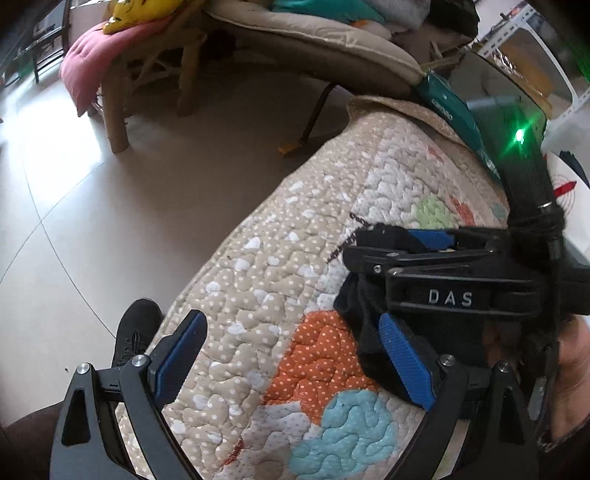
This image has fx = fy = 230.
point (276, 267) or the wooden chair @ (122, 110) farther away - The wooden chair @ (122, 110).
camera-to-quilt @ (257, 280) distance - 17.5 cm.
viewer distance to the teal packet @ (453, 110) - 33.8 cm.
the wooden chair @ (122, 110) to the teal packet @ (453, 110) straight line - 80.5 cm.
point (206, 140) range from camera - 59.8 cm.
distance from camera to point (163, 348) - 7.5 cm.
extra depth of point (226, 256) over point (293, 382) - 6.1 cm.
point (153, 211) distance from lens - 46.9 cm.
